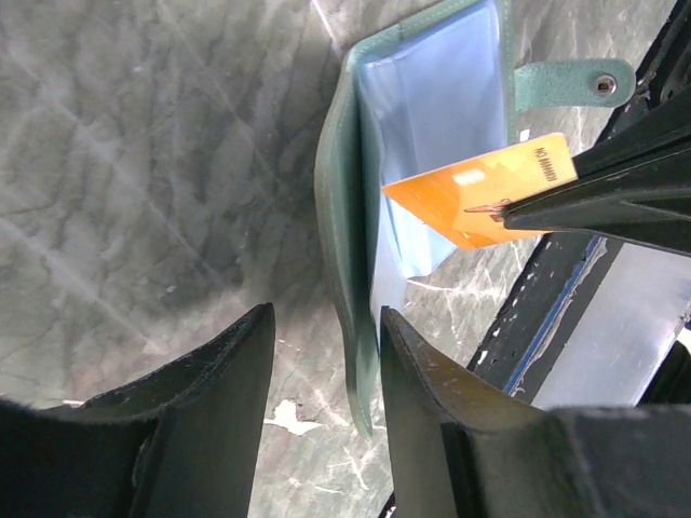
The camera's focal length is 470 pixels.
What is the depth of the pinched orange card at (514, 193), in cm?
15.3
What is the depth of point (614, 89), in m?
0.19
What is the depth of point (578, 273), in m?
0.34
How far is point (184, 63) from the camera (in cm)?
12.2
